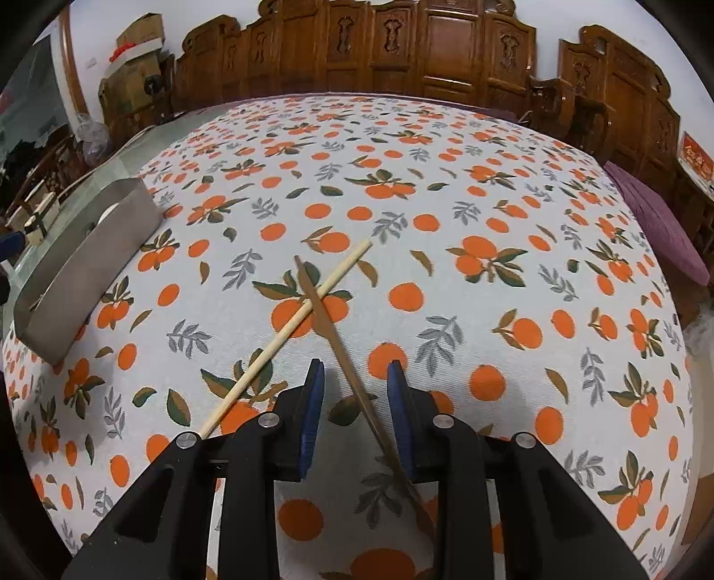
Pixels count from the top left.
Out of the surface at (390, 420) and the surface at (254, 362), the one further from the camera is the surface at (254, 362).
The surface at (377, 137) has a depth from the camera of 31.2 centimetres.
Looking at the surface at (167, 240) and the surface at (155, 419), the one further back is the surface at (167, 240).
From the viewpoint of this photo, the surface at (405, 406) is 8.9 centimetres away.
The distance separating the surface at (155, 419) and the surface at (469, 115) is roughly 60.6 centimetres.
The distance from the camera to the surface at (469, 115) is 40.0 centimetres.
